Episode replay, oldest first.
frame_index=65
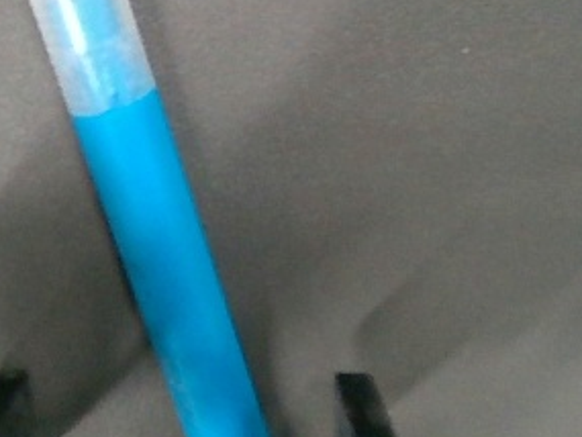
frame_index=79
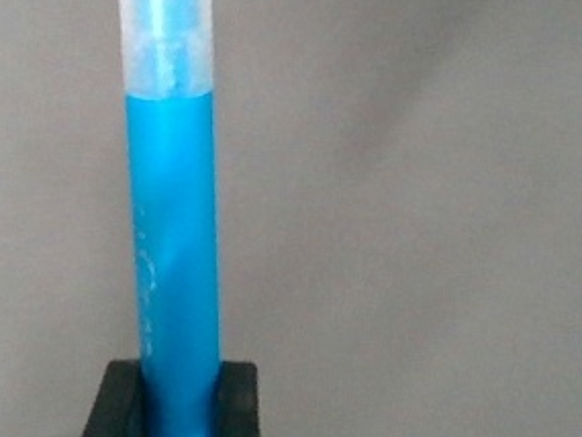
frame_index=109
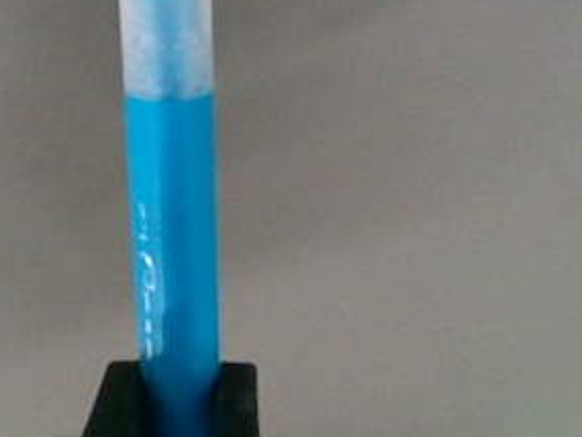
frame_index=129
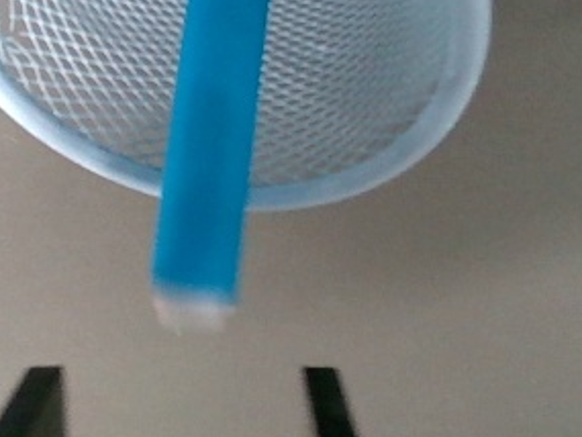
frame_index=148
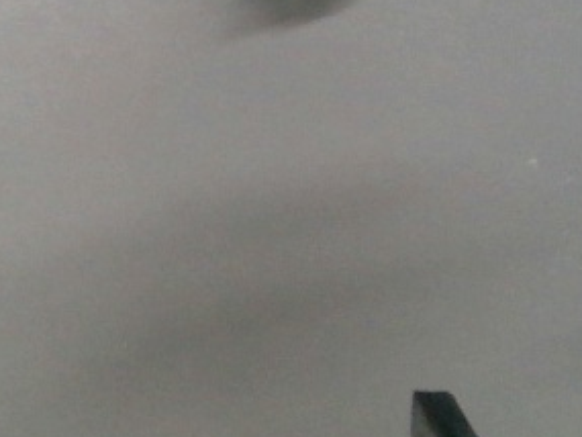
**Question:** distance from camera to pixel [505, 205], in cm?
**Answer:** 53.3 centimeters

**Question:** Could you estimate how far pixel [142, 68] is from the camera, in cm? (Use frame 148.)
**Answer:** 52.5 centimeters

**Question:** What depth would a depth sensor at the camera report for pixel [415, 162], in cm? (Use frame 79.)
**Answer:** 28.9 centimeters

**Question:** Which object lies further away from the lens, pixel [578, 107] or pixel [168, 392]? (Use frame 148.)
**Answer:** pixel [168, 392]

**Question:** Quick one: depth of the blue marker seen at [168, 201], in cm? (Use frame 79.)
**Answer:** 13.4 centimeters

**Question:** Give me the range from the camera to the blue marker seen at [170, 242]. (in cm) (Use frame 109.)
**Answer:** 13.9 centimeters

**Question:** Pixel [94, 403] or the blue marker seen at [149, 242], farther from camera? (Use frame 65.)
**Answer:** pixel [94, 403]

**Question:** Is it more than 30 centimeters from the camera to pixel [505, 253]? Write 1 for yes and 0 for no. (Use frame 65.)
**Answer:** 0

